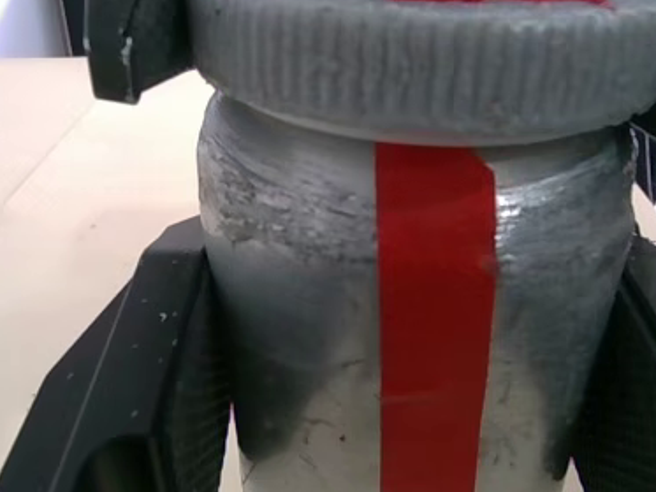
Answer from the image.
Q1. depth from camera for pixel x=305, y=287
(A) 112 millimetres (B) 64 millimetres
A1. (B)

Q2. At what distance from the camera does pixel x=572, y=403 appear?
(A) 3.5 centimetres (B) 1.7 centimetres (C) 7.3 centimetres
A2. (C)

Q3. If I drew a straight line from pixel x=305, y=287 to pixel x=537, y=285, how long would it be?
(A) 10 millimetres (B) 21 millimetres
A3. (B)

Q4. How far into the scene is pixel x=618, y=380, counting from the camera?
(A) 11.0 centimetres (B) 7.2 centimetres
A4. (B)

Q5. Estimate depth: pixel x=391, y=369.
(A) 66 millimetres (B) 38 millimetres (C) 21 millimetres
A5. (A)

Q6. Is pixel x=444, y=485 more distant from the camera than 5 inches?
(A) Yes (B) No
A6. (B)

